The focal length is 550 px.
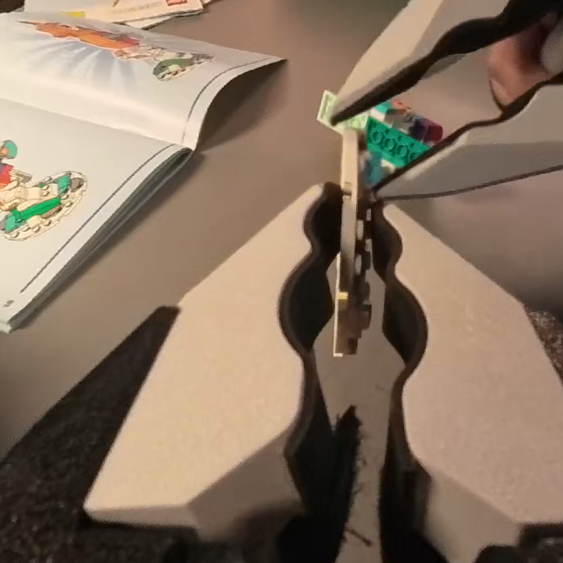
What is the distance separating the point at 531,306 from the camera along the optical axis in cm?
21.1

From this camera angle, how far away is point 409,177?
5.36 inches

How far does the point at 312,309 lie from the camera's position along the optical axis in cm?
10.3

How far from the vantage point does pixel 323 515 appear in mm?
168

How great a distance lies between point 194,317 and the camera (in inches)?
3.80

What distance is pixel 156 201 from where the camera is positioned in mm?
276

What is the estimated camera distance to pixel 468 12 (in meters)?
0.132

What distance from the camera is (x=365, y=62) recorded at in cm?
13.8

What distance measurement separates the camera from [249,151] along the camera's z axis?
29.8cm
